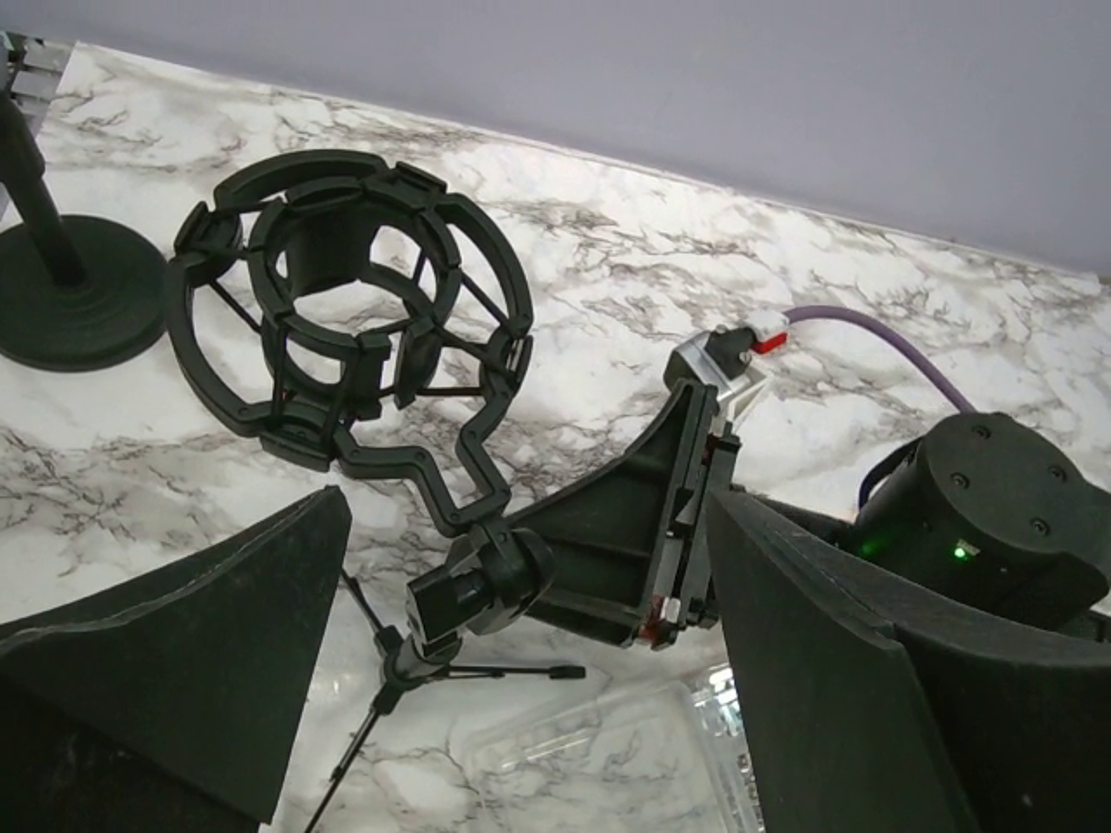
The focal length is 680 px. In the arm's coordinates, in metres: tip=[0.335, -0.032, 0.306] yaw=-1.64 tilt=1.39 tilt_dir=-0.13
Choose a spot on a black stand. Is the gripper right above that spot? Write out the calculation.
Black stand: at (78, 276)
Where the gripper would land: (435, 629)
Gap right in the picture ~ -0.215 m
Gap up in the picture ~ 0.220 m
Picture right, in the arm's axes = (cos(yaw), sin(yaw)) = (cos(-1.64), sin(-1.64)) = (-0.069, -0.998)
Picture up, in the arm's axes = (-sin(yaw), cos(yaw)) = (0.998, -0.069)
Move = gap right * picture right + gap up * picture up = -0.215 * (-0.069, -0.998) + 0.220 * (0.998, -0.069) = (0.234, 0.199) m
Goal = tip + move = (0.335, -0.032) + (0.234, 0.199) = (0.569, 0.167) m
Distance to move = sqrt(0.234**2 + 0.199**2) = 0.307 m
Lined up (within 0.02 m)? 0.307 >= 0.02, so no
